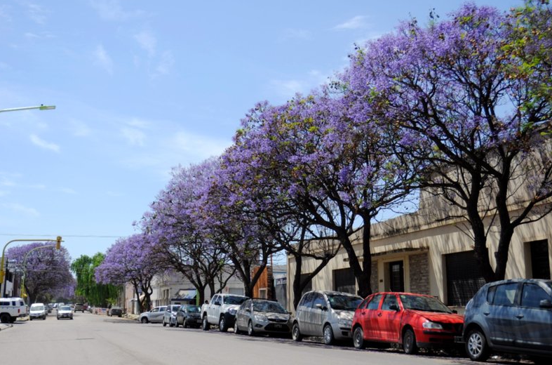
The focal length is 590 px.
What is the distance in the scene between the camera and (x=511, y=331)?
466 inches

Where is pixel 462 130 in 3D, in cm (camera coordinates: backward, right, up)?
(-1619, 511, 141)

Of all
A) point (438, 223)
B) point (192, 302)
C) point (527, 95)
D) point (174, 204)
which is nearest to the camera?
point (527, 95)

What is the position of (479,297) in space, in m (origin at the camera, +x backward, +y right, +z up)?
(-13.26, 4.56, -2.57)

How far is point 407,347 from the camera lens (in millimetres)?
15132

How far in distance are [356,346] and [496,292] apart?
19.2ft

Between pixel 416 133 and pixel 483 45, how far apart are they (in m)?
3.06

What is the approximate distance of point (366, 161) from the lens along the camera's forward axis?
818 inches

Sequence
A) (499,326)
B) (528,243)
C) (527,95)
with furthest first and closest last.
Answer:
1. (528,243)
2. (527,95)
3. (499,326)

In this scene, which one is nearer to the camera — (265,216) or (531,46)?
(531,46)

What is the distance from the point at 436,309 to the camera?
52.1 feet

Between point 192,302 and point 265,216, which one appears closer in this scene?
point 265,216

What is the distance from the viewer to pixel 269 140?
69.9 ft

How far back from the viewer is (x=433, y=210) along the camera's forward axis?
79.5 ft

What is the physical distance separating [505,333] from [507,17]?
8255 mm

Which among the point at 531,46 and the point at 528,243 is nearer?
the point at 531,46

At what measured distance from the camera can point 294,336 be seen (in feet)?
70.9

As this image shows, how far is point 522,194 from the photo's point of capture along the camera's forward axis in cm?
1938

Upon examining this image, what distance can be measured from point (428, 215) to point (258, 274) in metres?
12.6

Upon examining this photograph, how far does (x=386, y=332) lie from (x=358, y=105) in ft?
20.7

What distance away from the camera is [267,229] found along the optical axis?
25.4 metres

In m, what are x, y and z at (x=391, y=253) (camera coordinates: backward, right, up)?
(-26.11, 5.07, -3.11)

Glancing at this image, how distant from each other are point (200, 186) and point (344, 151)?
1632 cm
